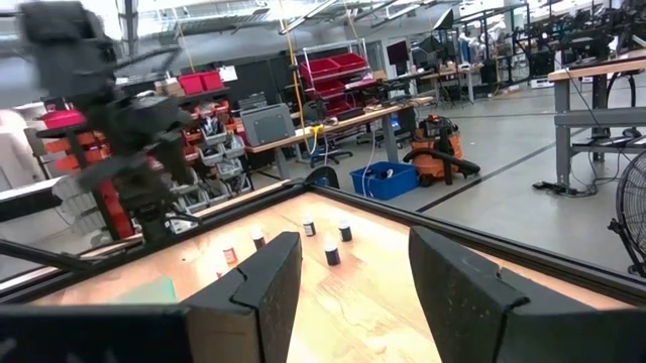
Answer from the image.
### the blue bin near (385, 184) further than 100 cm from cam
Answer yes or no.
Yes.

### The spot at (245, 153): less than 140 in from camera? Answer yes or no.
Yes.

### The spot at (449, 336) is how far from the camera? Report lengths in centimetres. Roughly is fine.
8 cm.

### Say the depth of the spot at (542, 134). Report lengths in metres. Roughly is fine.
3.64 m.

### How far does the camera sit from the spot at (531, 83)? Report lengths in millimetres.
5540 mm.

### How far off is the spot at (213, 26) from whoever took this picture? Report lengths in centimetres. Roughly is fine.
477 cm.

